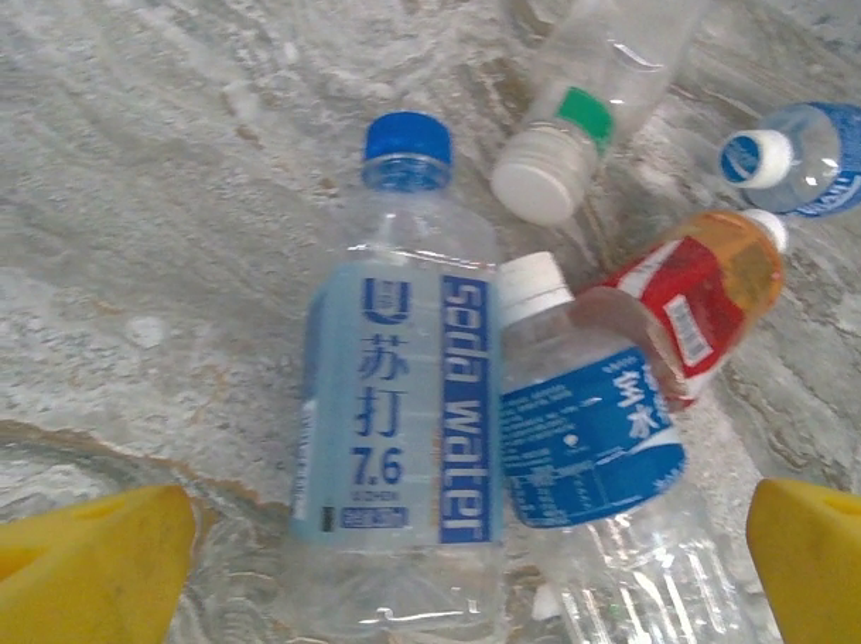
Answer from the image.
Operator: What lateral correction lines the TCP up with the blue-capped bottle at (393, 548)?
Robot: Probably 1.8 centimetres to the left.
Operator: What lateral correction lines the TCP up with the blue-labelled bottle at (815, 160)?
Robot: Probably 18.4 centimetres to the right.
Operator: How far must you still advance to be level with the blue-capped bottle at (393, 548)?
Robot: Roughly 3.0 centimetres.
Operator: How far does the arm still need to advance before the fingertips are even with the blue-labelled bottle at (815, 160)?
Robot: Estimated 22.9 centimetres.
